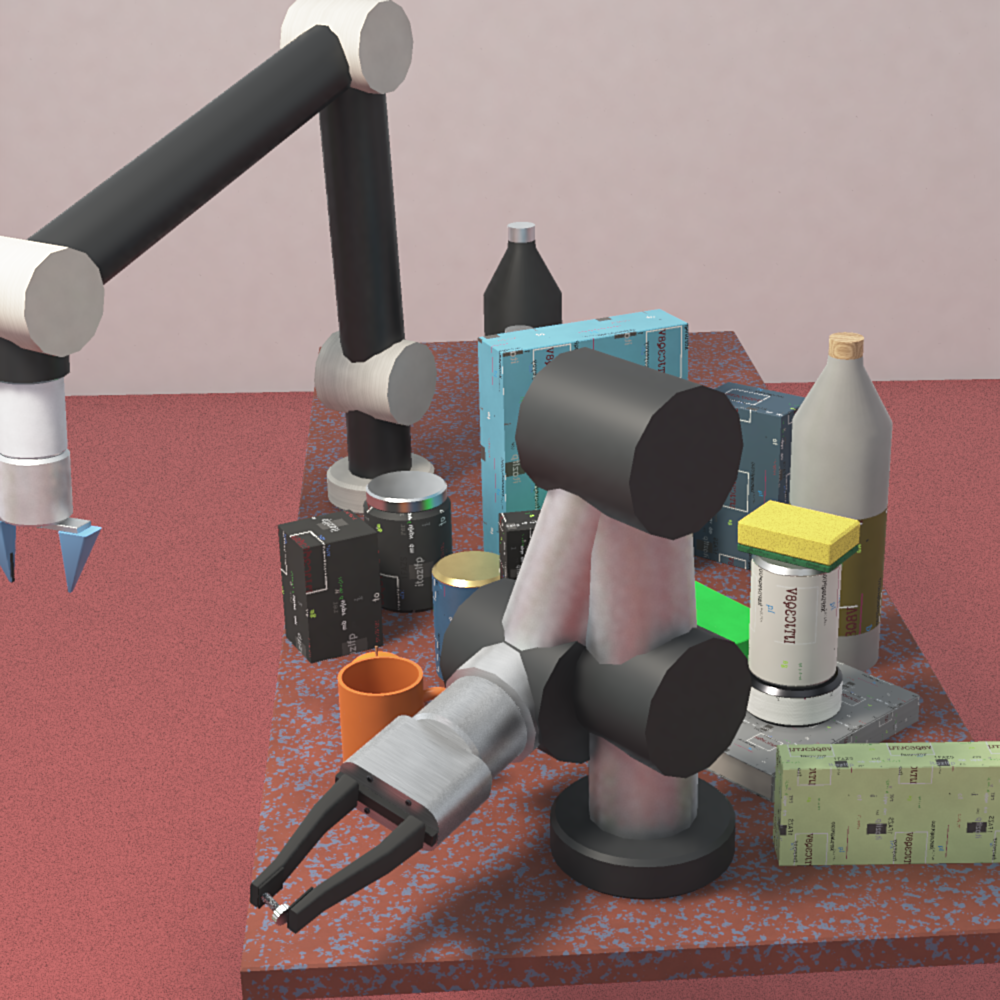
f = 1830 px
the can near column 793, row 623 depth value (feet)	5.0
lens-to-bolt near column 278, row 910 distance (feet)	3.9
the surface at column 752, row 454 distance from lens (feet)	6.1
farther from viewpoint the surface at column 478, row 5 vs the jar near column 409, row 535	surface at column 478, row 5
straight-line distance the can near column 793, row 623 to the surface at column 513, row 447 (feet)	1.2
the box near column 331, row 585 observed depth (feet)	5.6
